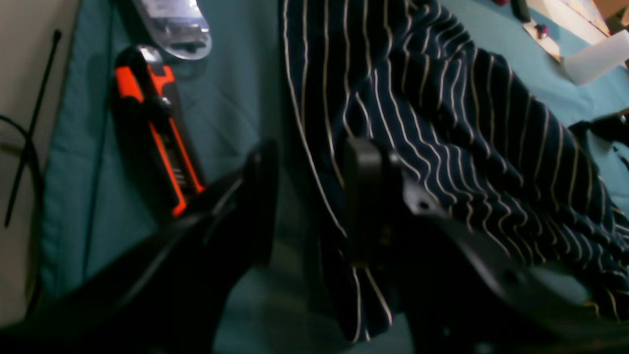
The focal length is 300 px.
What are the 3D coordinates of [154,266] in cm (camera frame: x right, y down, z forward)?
(-3.4, 1.9, 6.3)

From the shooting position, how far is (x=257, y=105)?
0.291 meters

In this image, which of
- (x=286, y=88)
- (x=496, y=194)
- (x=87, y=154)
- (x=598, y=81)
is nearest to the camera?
(x=87, y=154)

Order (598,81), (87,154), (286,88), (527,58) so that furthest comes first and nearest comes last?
1. (598,81)
2. (527,58)
3. (286,88)
4. (87,154)

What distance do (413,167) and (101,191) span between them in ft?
0.972

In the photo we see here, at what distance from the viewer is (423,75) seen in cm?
38.9

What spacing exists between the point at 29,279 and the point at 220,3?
29.0 cm

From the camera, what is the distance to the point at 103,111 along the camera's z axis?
0.744ft

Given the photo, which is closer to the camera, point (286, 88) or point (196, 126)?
point (196, 126)

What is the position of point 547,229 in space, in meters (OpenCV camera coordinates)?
(0.315, 0.071, 0.391)

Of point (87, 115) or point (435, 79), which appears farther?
point (435, 79)

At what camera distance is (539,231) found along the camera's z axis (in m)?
0.381

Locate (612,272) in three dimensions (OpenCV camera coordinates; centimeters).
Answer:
(42.8, 13.8, 40.9)

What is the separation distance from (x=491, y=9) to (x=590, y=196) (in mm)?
421

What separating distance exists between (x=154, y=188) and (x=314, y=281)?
5.72 inches

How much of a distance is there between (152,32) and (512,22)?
0.710 meters

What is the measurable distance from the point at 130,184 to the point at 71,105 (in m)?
0.068

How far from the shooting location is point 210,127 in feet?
0.858

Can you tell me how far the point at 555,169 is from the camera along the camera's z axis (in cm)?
41.8

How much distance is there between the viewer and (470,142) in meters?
0.392

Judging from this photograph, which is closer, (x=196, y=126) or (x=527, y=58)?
(x=196, y=126)

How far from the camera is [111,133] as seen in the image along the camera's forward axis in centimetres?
22.3

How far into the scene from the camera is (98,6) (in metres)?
0.256
